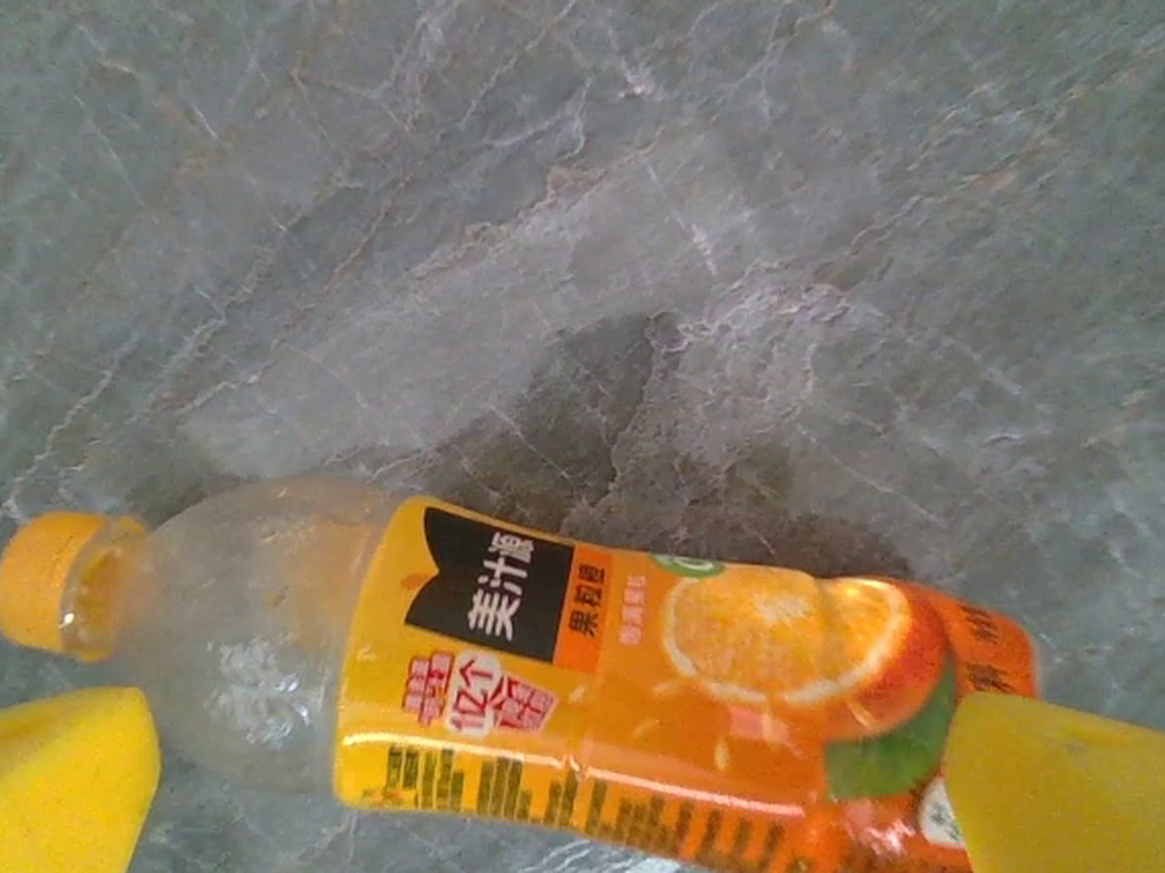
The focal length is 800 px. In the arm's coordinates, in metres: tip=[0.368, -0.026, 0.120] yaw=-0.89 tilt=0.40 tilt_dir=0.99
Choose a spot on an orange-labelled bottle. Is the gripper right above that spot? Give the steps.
Orange-labelled bottle: pixel (580, 700)
Spot straight below the gripper: (588, 598)
Error right in the picture ≈ -0.001 m
Error up in the picture ≈ -0.015 m
Picture right, in the arm's axes = (cos(yaw), sin(yaw)) = (cos(-0.89), sin(-0.89)) = (0.629, -0.777)
Picture up, in the arm's axes = (-sin(yaw), cos(yaw)) = (0.777, 0.629)
Move = error right × picture right + error up × picture up = -0.001 × (0.629, -0.777) + (-0.015) × (0.777, 0.629) = (-0.012, -0.009) m
Target = tip + move = (0.368, -0.026) + (-0.012, -0.009) = (0.356, -0.035) m
Length of the move = √((-0.012)² + (-0.009)²) = 0.015 m
Lined up (within 0.02 m)? 0.015 < 0.02, so yes
